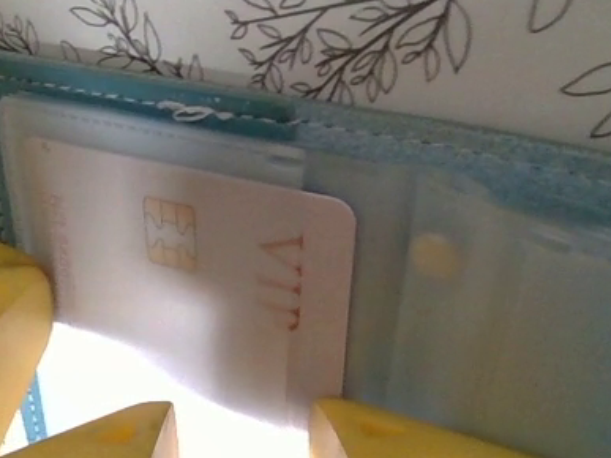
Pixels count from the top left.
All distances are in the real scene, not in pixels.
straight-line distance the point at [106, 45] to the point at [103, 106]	9 mm
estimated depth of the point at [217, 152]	82 mm
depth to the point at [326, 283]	85 mm
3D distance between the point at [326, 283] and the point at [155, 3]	44 mm
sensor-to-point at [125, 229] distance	93 mm
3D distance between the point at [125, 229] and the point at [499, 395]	57 mm
